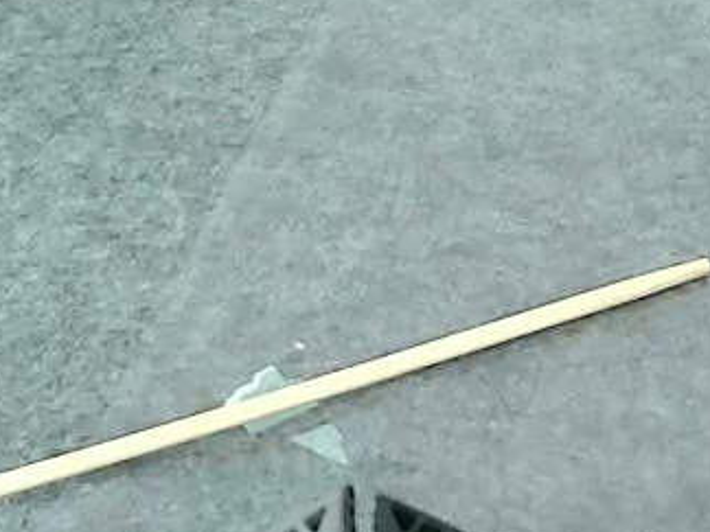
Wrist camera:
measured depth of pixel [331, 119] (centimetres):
31
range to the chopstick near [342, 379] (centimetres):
25
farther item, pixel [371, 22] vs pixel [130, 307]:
pixel [371, 22]
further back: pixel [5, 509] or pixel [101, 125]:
pixel [101, 125]
